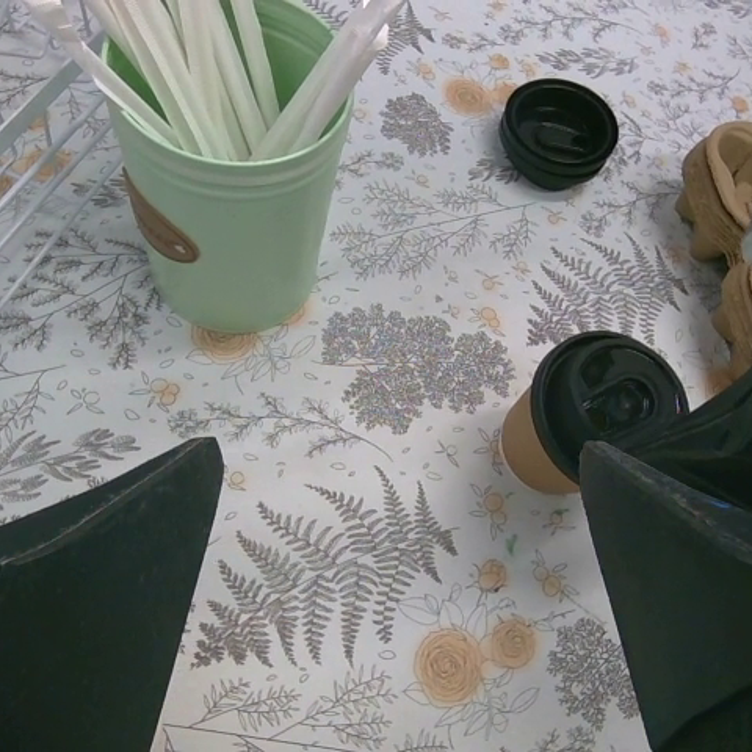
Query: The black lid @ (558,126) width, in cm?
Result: Roughly 8.7cm
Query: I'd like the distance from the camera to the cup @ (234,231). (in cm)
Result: Roughly 28.5cm
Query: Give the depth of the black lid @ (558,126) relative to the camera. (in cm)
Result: Roughly 49.2cm
